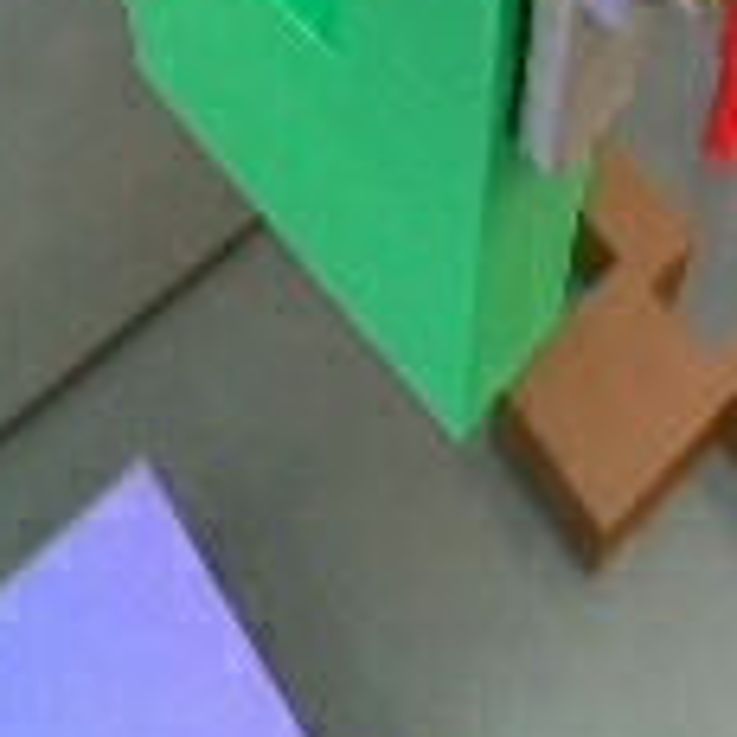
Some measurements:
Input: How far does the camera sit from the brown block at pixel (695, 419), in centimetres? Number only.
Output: 37.6
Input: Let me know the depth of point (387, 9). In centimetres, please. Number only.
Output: 14.8
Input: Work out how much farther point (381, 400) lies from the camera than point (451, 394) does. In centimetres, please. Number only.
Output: 22.5
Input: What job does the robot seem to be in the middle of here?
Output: It seems to be handling or arranging some coloured pieces on a grey surface.
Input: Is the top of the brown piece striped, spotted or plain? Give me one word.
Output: Plain
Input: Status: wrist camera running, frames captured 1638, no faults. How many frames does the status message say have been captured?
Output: 1638 frames
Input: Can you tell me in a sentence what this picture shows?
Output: A close, slightly blurry view of a large green angular object beside a brown angular piece on a grey surface, with a bluish-purple shape in the lower left and a bit of red at the upper right.
